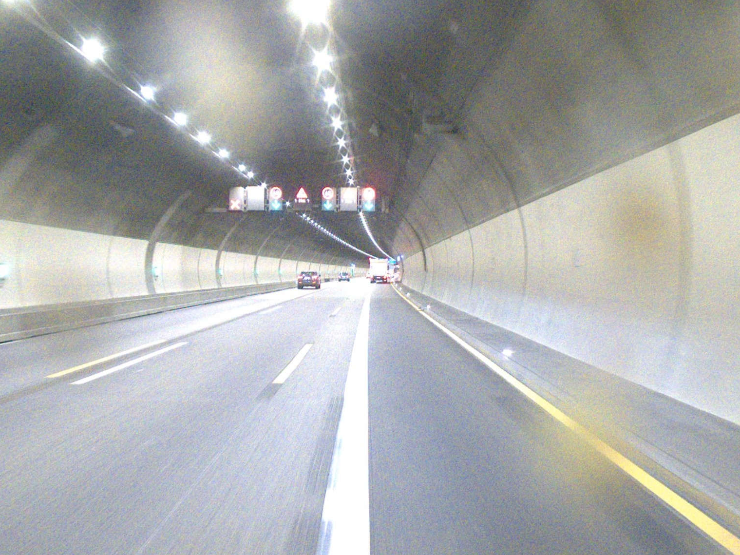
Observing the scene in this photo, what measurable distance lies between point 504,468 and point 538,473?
292mm

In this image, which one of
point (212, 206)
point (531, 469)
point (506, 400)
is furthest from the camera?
point (212, 206)

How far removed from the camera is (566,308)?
1505cm

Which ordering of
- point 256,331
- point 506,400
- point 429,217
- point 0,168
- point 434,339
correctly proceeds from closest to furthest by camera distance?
point 506,400 < point 434,339 < point 256,331 < point 0,168 < point 429,217

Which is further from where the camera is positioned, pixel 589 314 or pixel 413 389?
pixel 589 314

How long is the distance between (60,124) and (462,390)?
67.9ft

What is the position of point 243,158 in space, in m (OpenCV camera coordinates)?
(-7.51, -6.73, 46.80)

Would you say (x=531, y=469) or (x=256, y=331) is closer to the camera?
(x=531, y=469)

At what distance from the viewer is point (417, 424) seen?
7.92m

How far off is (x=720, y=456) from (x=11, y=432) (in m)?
6.13

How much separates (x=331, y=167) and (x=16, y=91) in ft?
96.7

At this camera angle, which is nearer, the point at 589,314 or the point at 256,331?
the point at 589,314

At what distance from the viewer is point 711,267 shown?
8917mm

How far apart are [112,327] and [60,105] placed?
8.58 meters

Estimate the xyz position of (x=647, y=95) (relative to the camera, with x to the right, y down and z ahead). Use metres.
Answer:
(3.51, -2.20, 9.88)

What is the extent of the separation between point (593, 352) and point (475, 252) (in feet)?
53.6

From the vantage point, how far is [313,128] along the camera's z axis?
3723 cm

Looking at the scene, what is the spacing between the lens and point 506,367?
43.1 ft

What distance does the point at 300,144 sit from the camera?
42865 mm

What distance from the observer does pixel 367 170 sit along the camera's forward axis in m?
46.1

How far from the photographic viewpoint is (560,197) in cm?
1541

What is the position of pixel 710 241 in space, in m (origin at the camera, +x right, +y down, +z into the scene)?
(3.90, -0.39, 8.94)

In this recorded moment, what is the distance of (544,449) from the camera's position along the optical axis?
6.91m
